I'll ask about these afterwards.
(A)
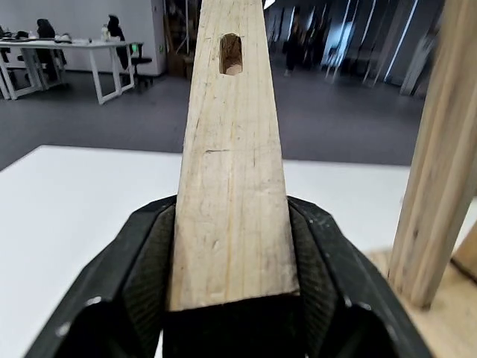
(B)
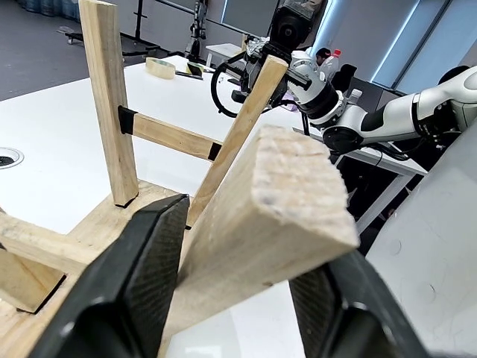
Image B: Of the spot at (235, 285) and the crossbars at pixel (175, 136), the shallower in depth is the spot at (235, 285).
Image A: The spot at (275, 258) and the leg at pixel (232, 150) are 47 millimetres apart.
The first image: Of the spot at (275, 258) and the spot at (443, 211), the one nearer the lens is the spot at (275, 258).
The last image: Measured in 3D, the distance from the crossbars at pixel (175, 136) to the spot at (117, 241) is 202 millimetres.
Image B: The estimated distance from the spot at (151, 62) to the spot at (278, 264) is 1013 millimetres.
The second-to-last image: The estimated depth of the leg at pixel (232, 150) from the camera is 94 millimetres.
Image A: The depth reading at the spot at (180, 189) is 86 millimetres.
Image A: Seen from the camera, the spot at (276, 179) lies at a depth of 86 millimetres.
